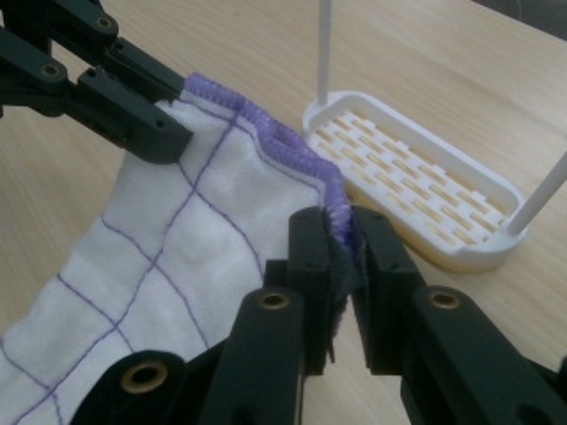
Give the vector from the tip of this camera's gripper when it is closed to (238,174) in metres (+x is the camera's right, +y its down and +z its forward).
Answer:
(-0.029, -0.020, 0.026)

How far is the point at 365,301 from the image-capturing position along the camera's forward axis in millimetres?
80

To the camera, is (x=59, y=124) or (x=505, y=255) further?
(x=59, y=124)

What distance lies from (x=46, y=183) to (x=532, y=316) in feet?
1.09

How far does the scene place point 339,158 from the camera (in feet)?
0.88

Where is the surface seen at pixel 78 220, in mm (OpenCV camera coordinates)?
(-138, 5, 266)

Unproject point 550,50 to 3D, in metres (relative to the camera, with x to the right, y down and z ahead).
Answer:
(0.253, -0.154, 0.353)

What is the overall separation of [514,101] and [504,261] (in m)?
0.17

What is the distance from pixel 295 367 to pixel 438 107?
0.31 meters

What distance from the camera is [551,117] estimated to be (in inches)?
11.84

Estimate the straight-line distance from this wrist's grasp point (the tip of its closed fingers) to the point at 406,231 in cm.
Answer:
14.1

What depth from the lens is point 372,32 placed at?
14.97 inches

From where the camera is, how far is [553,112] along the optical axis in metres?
0.30

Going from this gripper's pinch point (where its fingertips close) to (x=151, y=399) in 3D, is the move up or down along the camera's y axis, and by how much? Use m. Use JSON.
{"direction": "down", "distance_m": 0.018}

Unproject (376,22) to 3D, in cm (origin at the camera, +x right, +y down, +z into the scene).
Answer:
(9.6, -19.6, 39.1)

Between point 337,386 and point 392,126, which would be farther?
point 392,126

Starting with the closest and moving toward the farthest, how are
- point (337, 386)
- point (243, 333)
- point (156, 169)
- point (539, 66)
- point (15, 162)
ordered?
point (243, 333)
point (156, 169)
point (337, 386)
point (15, 162)
point (539, 66)

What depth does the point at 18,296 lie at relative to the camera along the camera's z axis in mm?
235

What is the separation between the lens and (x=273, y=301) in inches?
2.77

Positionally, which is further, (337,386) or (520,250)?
(520,250)

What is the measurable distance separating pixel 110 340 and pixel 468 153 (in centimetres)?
26.6

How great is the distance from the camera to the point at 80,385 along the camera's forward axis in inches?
7.54

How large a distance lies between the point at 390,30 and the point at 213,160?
315 mm

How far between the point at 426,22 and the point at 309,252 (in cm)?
39.7

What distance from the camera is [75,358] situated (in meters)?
0.20

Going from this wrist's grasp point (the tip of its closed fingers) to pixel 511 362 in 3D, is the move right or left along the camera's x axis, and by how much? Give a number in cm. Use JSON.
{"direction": "right", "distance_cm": 1.9}

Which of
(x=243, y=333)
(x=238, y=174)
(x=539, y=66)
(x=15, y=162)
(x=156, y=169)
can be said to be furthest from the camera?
(x=539, y=66)
